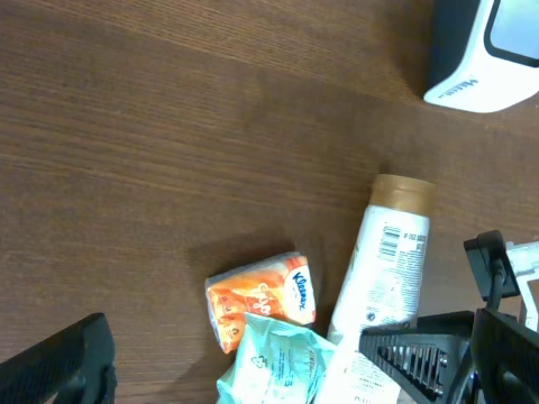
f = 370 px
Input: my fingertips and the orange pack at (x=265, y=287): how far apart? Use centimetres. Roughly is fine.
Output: Estimated at 17 cm.
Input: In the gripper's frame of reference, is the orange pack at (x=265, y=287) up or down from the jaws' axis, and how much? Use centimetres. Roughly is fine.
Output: It's 10 cm down in the gripper's frame.
